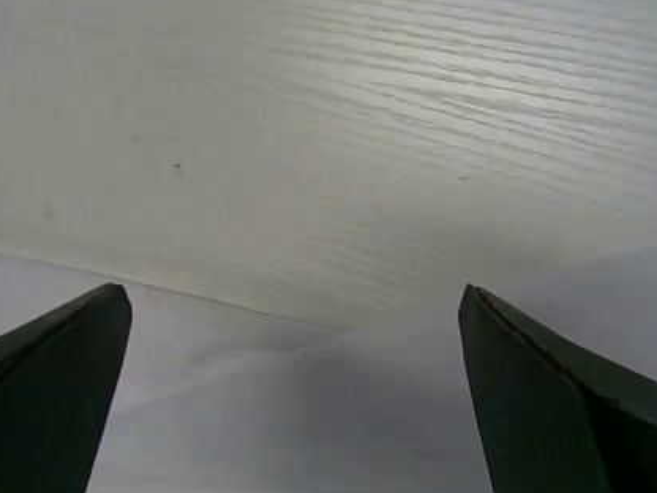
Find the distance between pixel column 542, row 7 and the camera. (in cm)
21.7 centimeters
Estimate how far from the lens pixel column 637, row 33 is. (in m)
0.210 meters
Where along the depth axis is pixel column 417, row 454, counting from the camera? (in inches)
9.7 inches
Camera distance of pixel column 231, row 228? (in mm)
257 millimeters
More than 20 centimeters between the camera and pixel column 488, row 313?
no
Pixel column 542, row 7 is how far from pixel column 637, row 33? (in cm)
3.3 centimeters
